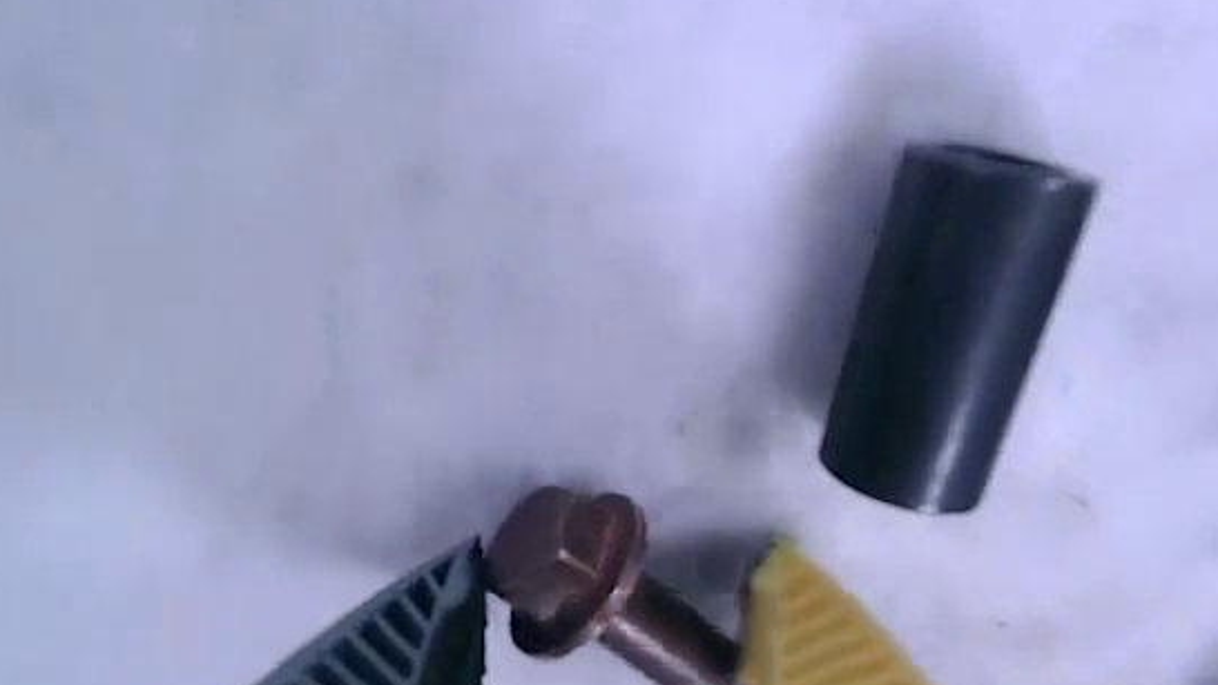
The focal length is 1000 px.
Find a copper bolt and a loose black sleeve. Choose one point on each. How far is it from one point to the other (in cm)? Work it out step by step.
Copper bolt: pixel (601, 603), depth ≈ 11.0 cm
Loose black sleeve: pixel (955, 326), depth ≈ 10.0 cm
Difference across the image ≈ 4.6 cm
Depth difference = 11.0 - 10.0 = 1.0 cm
Straight-line distance = sqrt(difference across the image^2 + depth difference^2) = sqrt(4.6^2 + 1.0^2) = 4.7 cm
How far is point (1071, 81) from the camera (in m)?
0.11
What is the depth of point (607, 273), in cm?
11.3
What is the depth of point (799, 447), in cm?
12.2
